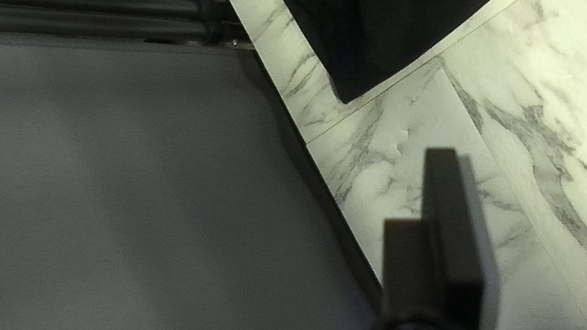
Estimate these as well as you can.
| the point at (318, 49) depth (from camera) | 29.8in |
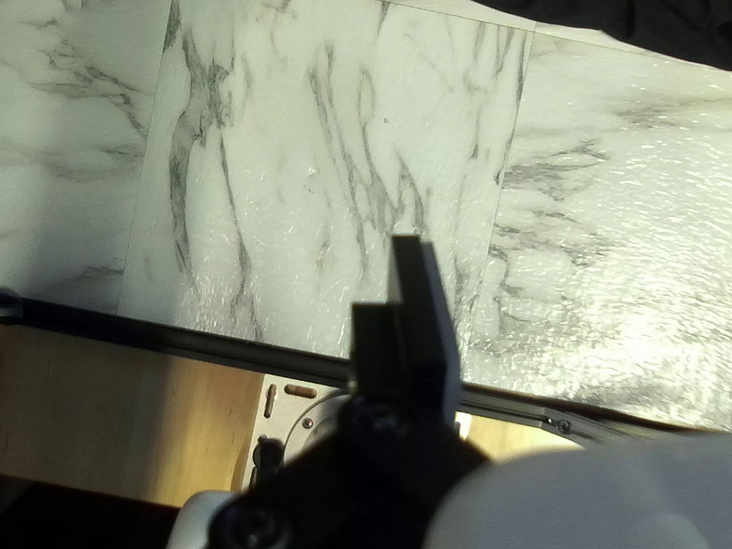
| the point at (281, 25) depth (from camera) | 26.0in |
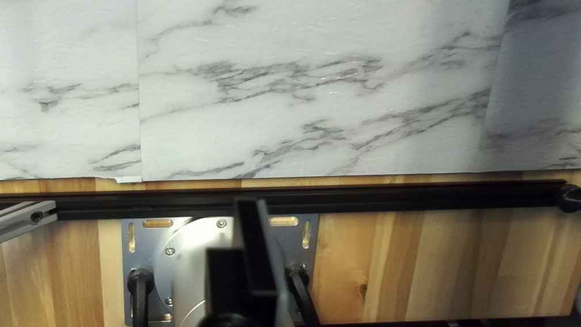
| the point at (334, 99) depth (from camera) | 21.3in |
